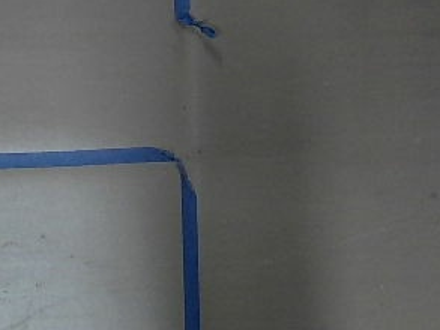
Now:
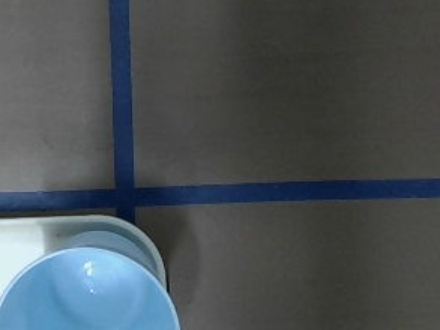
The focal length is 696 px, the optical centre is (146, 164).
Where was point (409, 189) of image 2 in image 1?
[44, 160]
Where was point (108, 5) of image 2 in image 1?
out of view
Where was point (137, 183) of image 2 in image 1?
out of view
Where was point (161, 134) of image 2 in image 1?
out of view
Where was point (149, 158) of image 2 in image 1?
out of view
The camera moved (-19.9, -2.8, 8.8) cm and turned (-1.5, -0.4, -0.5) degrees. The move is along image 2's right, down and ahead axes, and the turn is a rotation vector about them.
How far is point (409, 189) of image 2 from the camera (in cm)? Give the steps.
Match in image 1: (44, 160)
Lens distortion: small
With the camera's turn undone = (44, 160) rotated by (1.5, 0.4, 0.5) degrees = (49, 141)
Parallax in x = 49 - 409 = -360 px
Pixels from centre = 49 - 146 = -97 px
Depth = (focal length × move right - pixels from centre × move ahead) / parallax = (696 × (-19.9) - (-97) × 8.8) / (-360) = (-13850.4 - (-853.6)) / (-360) = -12996.8 / (-360) = 36.1 cm
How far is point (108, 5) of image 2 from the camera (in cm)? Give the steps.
Match in image 1: out of view, so can't triangulate
Depth ≈ 34.9 cm
